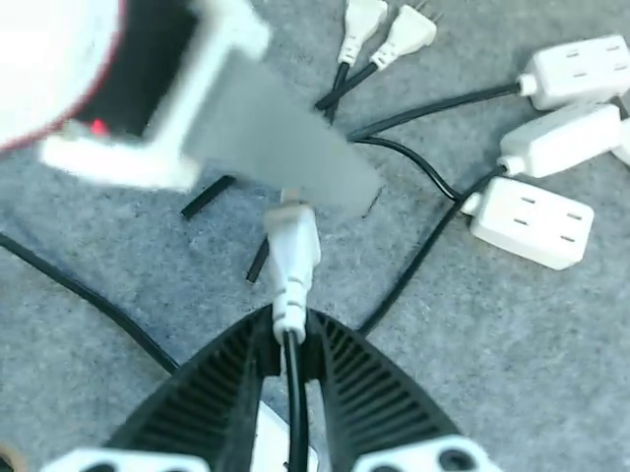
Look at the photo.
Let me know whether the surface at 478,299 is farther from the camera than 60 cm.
no

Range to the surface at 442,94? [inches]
Around 10.3 in.

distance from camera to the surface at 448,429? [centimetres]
It's about 8.2 cm away.

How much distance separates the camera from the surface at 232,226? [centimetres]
The depth is 23.8 cm.

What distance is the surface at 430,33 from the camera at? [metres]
The surface at 430,33 sits about 0.266 m away.

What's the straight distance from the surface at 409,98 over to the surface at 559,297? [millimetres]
It comes to 135 mm.

